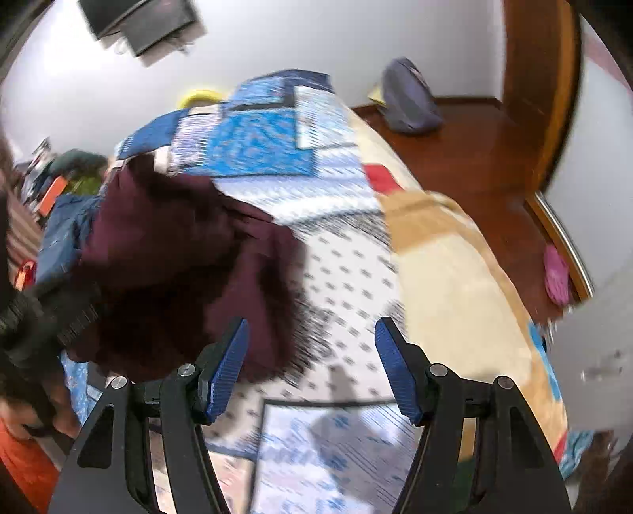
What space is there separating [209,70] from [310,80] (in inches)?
34.46

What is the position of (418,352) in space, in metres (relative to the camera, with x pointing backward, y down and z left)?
(-0.082, 0.035, -0.042)

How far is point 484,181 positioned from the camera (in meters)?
0.87

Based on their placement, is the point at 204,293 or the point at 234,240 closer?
the point at 204,293

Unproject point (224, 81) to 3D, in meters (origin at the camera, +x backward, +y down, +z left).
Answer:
(-1.048, -1.030, 0.489)

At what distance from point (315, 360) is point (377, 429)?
8.4cm

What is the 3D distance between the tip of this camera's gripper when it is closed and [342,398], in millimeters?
98

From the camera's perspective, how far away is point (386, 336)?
0.323ft

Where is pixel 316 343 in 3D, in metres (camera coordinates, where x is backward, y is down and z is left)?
(-0.218, 0.077, -0.006)

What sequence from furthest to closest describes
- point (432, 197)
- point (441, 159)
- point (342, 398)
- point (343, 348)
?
point (441, 159), point (432, 197), point (343, 348), point (342, 398)

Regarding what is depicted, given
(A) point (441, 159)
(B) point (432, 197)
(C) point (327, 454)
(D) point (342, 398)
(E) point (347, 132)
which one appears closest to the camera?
(C) point (327, 454)

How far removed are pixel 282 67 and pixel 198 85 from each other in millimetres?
497

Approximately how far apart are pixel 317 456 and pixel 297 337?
11.5 centimetres

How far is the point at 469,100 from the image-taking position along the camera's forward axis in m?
1.21

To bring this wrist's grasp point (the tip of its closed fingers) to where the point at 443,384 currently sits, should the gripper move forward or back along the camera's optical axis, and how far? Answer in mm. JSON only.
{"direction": "back", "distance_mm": 66}

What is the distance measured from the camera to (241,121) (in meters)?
0.47

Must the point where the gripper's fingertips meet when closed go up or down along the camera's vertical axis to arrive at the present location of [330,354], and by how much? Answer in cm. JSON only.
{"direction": "down", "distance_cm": 4.8}

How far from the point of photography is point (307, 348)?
0.22 meters

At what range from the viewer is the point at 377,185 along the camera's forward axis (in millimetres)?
369

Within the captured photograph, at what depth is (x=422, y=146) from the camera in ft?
3.52

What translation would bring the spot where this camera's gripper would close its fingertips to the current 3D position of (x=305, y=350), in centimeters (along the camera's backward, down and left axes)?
(-8.7, 4.6, 0.5)

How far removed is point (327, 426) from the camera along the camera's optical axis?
165 mm

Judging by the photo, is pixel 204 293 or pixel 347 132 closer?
pixel 204 293

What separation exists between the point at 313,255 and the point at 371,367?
0.13 meters

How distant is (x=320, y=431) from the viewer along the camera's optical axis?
0.16 meters

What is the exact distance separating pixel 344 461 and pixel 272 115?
60.2cm

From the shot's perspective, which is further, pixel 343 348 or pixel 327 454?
pixel 343 348
